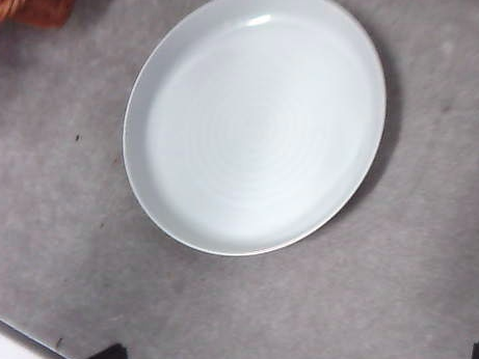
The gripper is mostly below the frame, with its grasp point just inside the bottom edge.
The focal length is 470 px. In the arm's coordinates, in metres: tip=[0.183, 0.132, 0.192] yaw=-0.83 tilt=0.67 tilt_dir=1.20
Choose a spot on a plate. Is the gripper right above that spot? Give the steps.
Plate: pixel (255, 116)
Spot straight below the gripper: (392, 355)
Gap right in the picture ≈ -0.088 m
Gap up in the picture ≈ 0.162 m
Picture right, in the arm's axes = (cos(yaw), sin(yaw)) = (cos(-0.83), sin(-0.83)) = (0.675, -0.738)
Picture up, in the arm's axes = (-sin(yaw), cos(yaw)) = (0.738, 0.675)
Move = gap right × picture right + gap up × picture up = -0.088 × (0.675, -0.738) + 0.162 × (0.738, 0.675) = (0.060, 0.174) m
New position = tip + move = (0.183, 0.132) + (0.060, 0.174) = (0.243, 0.306) m
Distance to move = √(0.060² + 0.174²) = 0.184 m
Lined up (within 0.02 m)? 0.184 ≥ 0.02, so no
